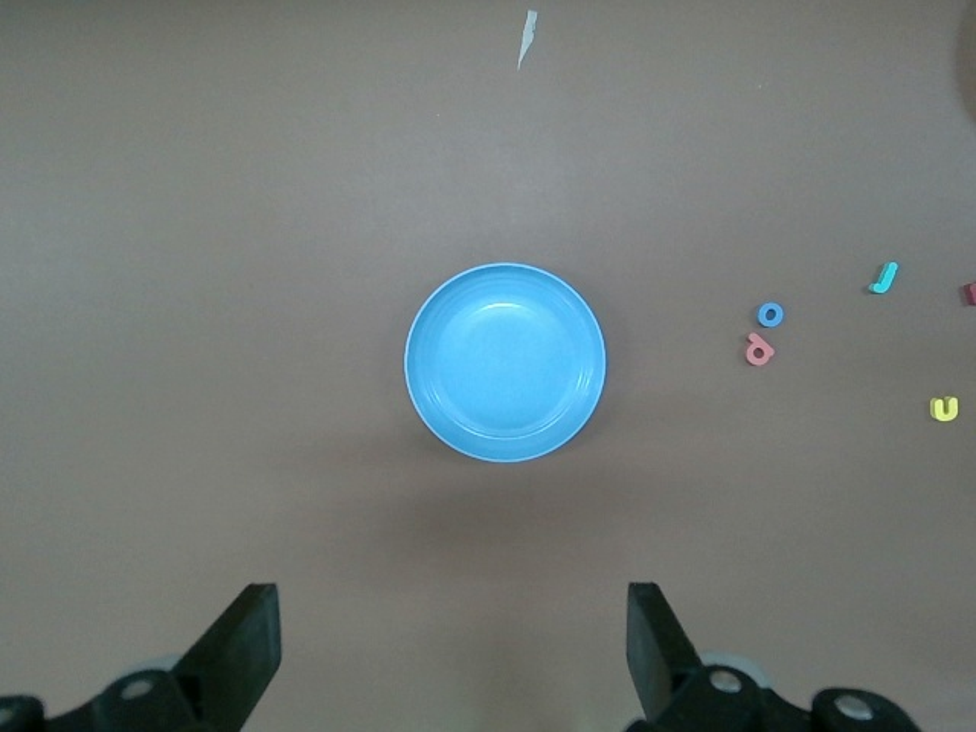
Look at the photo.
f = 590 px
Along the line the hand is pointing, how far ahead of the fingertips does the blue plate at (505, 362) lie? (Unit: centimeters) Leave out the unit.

43.9

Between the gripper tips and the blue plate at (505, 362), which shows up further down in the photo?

the gripper tips

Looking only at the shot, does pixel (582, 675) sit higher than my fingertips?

no

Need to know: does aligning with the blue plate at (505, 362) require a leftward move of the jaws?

no

